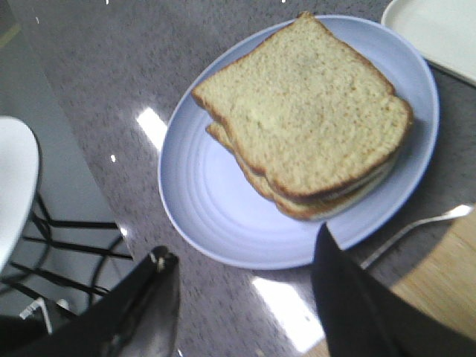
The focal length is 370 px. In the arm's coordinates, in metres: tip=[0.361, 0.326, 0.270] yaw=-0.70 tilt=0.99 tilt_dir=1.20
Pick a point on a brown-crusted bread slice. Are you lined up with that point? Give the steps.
Brown-crusted bread slice: at (308, 111)
Spot straight below the gripper: (353, 333)
Offset right in the image ≈ 0.007 m (as if seen from straight overhead; perspective puts the point's pixel left of the landing spot)
Offset up in the image ≈ 0.130 m
Image right, in the arm's axes = (cos(yaw), sin(yaw)) = (cos(-0.70), sin(-0.70)) = (0.765, -0.644)
Image up, in the arm's axes = (-sin(yaw), cos(yaw)) = (0.644, 0.765)
Move = offset right × image right + offset up × image up = 0.007 × (0.765, -0.644) + 0.130 × (0.644, 0.765) = (0.089, 0.095) m
New position = tip + move = (0.361, 0.326) + (0.089, 0.095) = (0.450, 0.421) m
Distance to move = √(0.089² + 0.095²) = 0.130 m
Lined up (within 0.02 m)? 0.130 ≥ 0.02, so no
